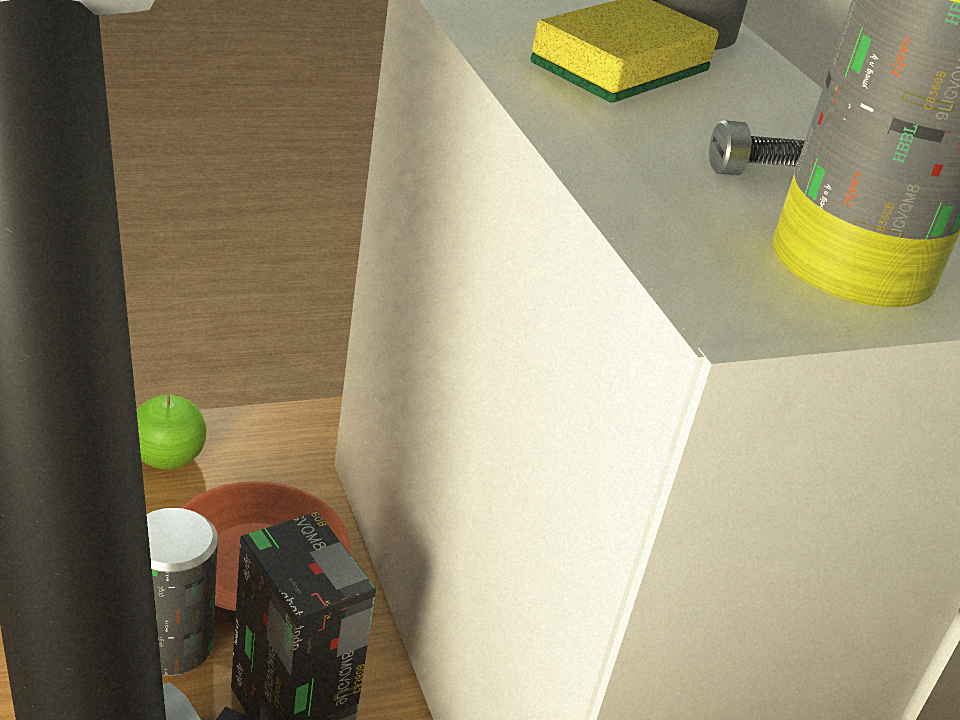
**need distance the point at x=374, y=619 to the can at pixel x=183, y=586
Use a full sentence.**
The segment joining the point at x=374, y=619 and the can at pixel x=183, y=586 has a length of 0.194 metres.

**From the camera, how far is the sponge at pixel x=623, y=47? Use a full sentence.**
The distance between the lens and the sponge at pixel x=623, y=47 is 0.796 metres.

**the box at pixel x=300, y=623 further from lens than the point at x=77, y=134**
Yes.

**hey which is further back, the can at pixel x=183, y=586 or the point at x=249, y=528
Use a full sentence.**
Between the can at pixel x=183, y=586 and the point at x=249, y=528, the one lying at greater depth is the point at x=249, y=528.

